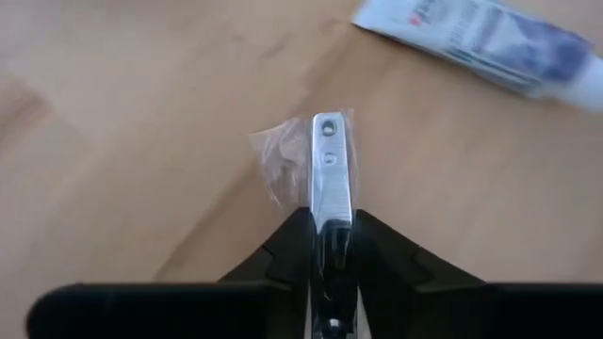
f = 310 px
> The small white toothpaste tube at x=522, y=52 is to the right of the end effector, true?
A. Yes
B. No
A
